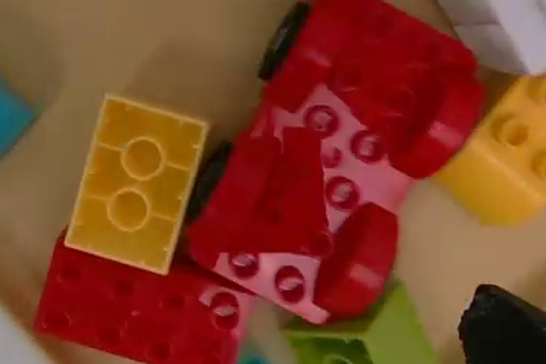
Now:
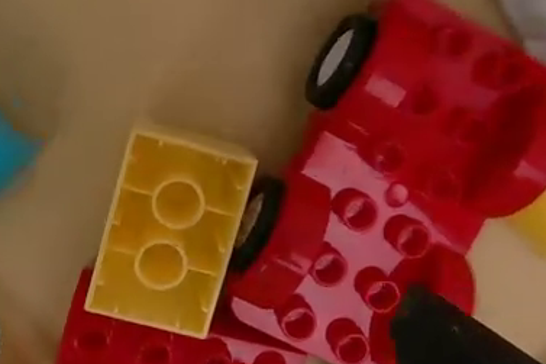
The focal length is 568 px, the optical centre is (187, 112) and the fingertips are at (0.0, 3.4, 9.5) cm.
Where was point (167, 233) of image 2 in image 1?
[133, 183]
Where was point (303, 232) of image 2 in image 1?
[248, 186]
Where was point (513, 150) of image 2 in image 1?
[428, 113]
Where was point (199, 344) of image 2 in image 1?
[160, 279]
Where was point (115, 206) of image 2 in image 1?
[90, 160]
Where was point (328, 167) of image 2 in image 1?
[271, 132]
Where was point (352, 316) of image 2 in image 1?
[295, 264]
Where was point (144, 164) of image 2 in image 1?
[114, 125]
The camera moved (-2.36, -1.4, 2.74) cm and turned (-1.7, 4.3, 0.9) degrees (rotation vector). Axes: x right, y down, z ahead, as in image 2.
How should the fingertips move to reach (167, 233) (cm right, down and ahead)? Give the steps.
In image 1: (133, 183)
Lens distortion: small
Without the rotation = (133, 183) rotated by (1.7, -4.3, -0.9) degrees = (91, 168)
Shift in x = 91 − 167 = -76 px
Pixels from centre = 91 − 187 = -96 px
Depth = (focal length × move right − pixels from centre × move ahead) ÷ shift = (568 × (-2.36) − (-96) × 2.74) ÷ (-76) = (-1340.48 − (-263.04)) ÷ (-76) = -1077.44 ÷ (-76) = 14.2 cm
Right of the camera = (x − centre x) × depth ÷ focal length = (167 − 187) × 14.2 ÷ 568 = -0.5 cm
Down from the camera = (y − centre y) × depth ÷ focal length = (233 − 112) × 14.2 ÷ 568 = 3.0 cm
Offset = (right, down, depth) − fingertips = (-0.5, 3.0, 14.2) − (0.0, 3.4, 9.5) = (-0.5, -0.4, 4.7) cm
Between the fingers? no
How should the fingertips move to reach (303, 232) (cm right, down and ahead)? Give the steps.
In image 1: (248, 186)
Lens distortion: small
Without the rotation = (248, 186) rotated by (1.7, -4.3, -0.9) degrees = (206, 168)
Shift in x = 206 − 303 = -97 px
Pixels from centre = 206 − 187 = 19 px
Depth = (focal length × move right − pixels from centre × move ahead) ÷ shift = (568 × (-2.36) − 19 × 2.74) ÷ (-97) = (-1340.48 − 52.06) ÷ (-97) = -1392.54 ÷ (-97) = 14.4 cm
Right of the camera = (x − centre x) × depth ÷ focal length = (303 − 187) × 14.4 ÷ 568 = 2.9 cm
Down from the camera = (y − centre y) × depth ÷ focal length = (232 − 112) × 14.4 ÷ 568 = 3.0 cm
Offset = (right, down, depth) − fingertips = (2.9, 3.0, 14.4) − (0.0, 3.4, 9.5) = (2.9, -0.4, 4.9) cm
Between the fingers? no
